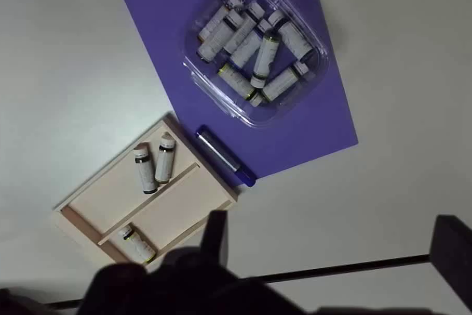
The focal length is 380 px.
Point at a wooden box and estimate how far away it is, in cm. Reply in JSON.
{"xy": [109, 203], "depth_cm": 66.4}
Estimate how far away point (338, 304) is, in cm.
75.7
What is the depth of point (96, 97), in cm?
59.5
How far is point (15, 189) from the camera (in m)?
0.661
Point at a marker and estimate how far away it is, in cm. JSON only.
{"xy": [208, 141], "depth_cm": 60.5}
